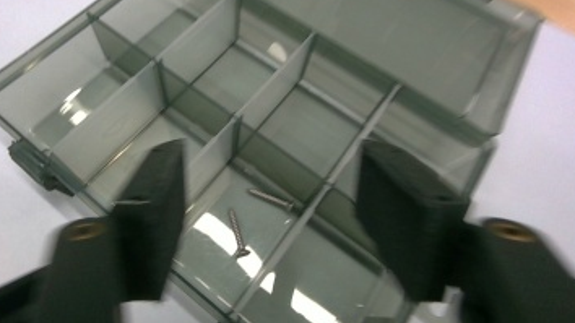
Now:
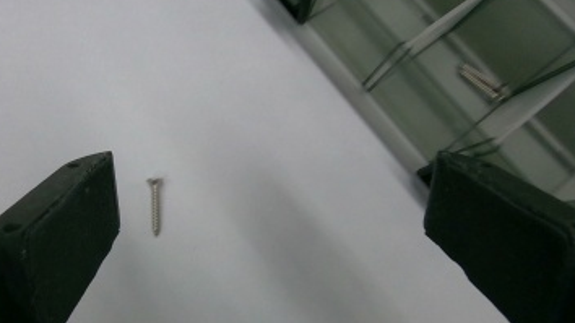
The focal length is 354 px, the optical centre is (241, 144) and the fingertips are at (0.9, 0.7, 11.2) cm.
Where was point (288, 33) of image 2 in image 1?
[63, 202]
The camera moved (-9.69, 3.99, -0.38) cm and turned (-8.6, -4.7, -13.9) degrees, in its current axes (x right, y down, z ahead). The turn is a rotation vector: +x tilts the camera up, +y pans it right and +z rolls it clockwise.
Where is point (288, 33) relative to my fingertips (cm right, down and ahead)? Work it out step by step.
Match in image 1: (63, 202)
Lens distortion: small
With the camera's turn undone = (63, 202) rotated by (8.6, 4.7, 13.9) degrees = (96, 109)
Disparity in x = 96 − 288 = -192 px
Pixels from centre = 96 − 241 = -145 px
Depth = (focal length × move right − pixels from centre × move ahead) ÷ disparity = (354 × (-9.69) − (-145) × (-0.38)) ÷ (-192) = (-3430.26 − 55.1) ÷ (-192) = -3485.36 ÷ (-192) = 18.2 cm
Right of the camera = (x − centre x) × depth ÷ focal length = (288 − 241) × 18.2 ÷ 354 = 2.4 cm
Down from the camera = (y − centre y) × depth ÷ focal length = (33 − 144) × 18.2 ÷ 354 = -5.7 cm
Offset = (right, down, depth) − fingertips = (2.4, -5.7, 18.2) − (0.9, 0.7, 11.2) = (1.5, -6.4, 7.0) cm
Would closing now pinch that exact spot? no
